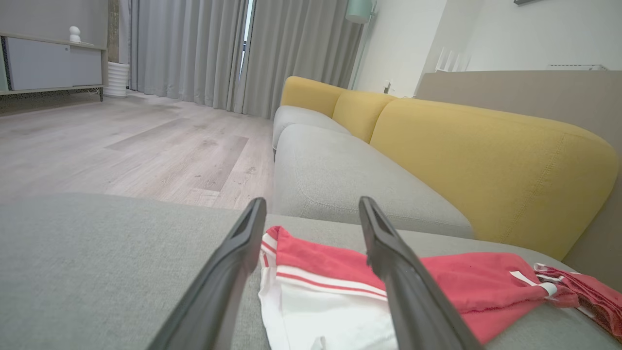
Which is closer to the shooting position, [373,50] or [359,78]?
[373,50]

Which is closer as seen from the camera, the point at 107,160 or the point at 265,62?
the point at 107,160

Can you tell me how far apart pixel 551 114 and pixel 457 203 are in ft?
1.65

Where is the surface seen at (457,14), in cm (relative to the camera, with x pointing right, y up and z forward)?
(100.0, 116.5, 156.0)

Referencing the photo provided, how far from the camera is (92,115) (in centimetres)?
177.4

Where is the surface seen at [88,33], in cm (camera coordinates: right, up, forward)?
(-218.5, 149.4, 219.6)

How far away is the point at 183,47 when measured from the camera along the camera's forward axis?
3015mm

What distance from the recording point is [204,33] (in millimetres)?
3005

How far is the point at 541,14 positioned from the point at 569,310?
1575 mm

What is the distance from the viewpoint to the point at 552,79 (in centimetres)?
85.1

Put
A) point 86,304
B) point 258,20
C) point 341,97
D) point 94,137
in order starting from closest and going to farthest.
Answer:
point 86,304, point 94,137, point 341,97, point 258,20

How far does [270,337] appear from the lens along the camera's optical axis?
0.19 meters

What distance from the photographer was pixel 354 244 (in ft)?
1.20

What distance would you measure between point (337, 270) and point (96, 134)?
1.89 m

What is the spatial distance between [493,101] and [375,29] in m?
2.25

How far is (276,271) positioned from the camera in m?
0.23

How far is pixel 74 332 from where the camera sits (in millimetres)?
164

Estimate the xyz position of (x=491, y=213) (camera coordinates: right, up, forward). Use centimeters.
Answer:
(54.3, -8.5, 69.9)

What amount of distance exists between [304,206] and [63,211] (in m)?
0.42

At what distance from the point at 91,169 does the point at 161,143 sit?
57.2 centimetres

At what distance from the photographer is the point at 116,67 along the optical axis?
7.759 ft

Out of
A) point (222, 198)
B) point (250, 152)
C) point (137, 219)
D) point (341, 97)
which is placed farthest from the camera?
point (341, 97)

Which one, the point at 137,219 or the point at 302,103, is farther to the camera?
the point at 302,103
